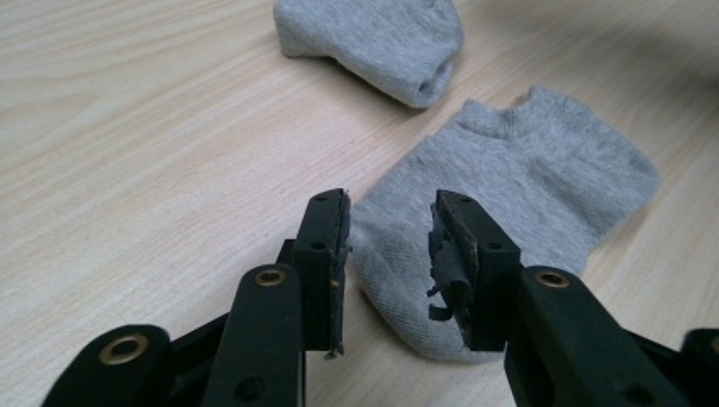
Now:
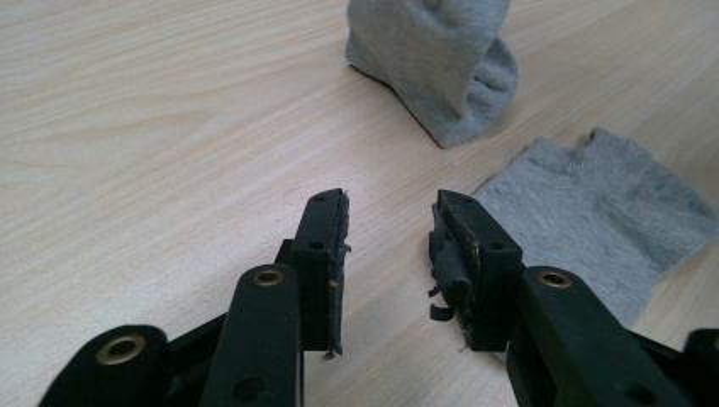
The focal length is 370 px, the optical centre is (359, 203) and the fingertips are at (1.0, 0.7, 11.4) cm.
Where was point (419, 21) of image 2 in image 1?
out of view
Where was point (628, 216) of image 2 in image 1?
[563, 178]
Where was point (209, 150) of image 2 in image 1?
[91, 136]
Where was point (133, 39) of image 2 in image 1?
[3, 15]
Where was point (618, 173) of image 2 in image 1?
[555, 133]
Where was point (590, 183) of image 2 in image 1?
[525, 146]
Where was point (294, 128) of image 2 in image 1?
[195, 107]
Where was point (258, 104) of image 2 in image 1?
[154, 82]
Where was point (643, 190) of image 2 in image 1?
[583, 150]
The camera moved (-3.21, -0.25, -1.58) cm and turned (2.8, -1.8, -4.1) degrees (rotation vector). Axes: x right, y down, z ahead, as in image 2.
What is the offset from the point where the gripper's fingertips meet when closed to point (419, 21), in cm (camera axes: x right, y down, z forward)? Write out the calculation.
Same point in image 1: out of view, so can't triangulate
Depth by eye ≈ 14.7 cm
Right of the camera = (x − centre x) × depth ÷ focal length = (419 − 359) × 14.7 ÷ 370 = 2.4 cm
Down from the camera = (y − centre y) × depth ÷ focal length = (21 − 203) × 14.7 ÷ 370 = -7.2 cm
Offset = (right, down, depth) − fingertips = (2.4, -7.2, 14.7) − (1.0, 0.7, 11.4) = (1.4, -7.9, 3.3) cm
Between the fingers? no
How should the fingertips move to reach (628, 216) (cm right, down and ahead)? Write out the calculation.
Same point in image 1: (563, 178)
Lens distortion: small
With the camera's turn undone = (563, 178) rotated by (-2.8, 1.8, 4.1) degrees = (579, 211)
Disparity in x = 579 − 628 = -49 px
Pixels from centre = 579 − 359 = 220 px
Depth = (focal length × move right − pixels from centre × move ahead) ÷ disparity = (370 × (-3.21) − 220 × (-1.58)) ÷ (-49) = (-1187.7 − (-347.6)) ÷ (-49) = -840.1 ÷ (-49) = 17.1 cm
Right of the camera = (x − centre x) × depth ÷ focal length = (628 − 359) × 17.1 ÷ 370 = 12.4 cm
Down from the camera = (y − centre y) × depth ÷ focal length = (216 − 203) × 17.1 ÷ 370 = 0.6 cm
Offset = (right, down, depth) − fingertips = (12.4, 0.6, 17.1) − (1.0, 0.7, 11.4) = (11.4, -0.1, 5.7) cm
Between the fingers? no
